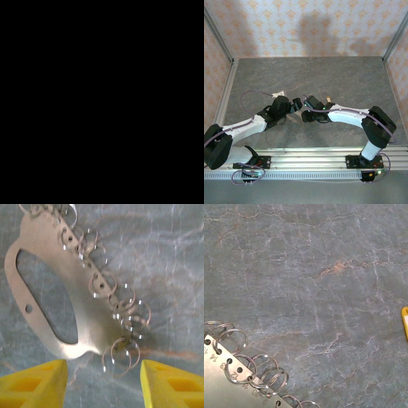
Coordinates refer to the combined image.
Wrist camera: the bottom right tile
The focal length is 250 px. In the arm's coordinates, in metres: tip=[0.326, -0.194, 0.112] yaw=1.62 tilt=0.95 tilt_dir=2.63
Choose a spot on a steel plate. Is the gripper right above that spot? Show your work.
Steel plate: pixel (210, 380)
Spot straight below the gripper: (221, 394)
Offset right in the picture: about -0.009 m
Offset up in the picture: about 0.008 m
Picture right, in the arm's axes = (cos(yaw), sin(yaw)) = (cos(1.62), sin(1.62)) = (-0.049, 0.999)
Picture up, in the arm's axes = (-sin(yaw), cos(yaw)) = (-0.999, -0.049)
Move = offset right * picture right + offset up * picture up = -0.009 * (-0.049, 0.999) + 0.008 * (-0.999, -0.049) = (-0.008, -0.009) m
Target = tip + move = (0.326, -0.194) + (-0.008, -0.009) = (0.318, -0.203) m
Distance to move = sqrt((-0.008)^2 + (-0.009)^2) = 0.012 m
Lined up (within 0.02 m)? 0.012 < 0.02, so yes
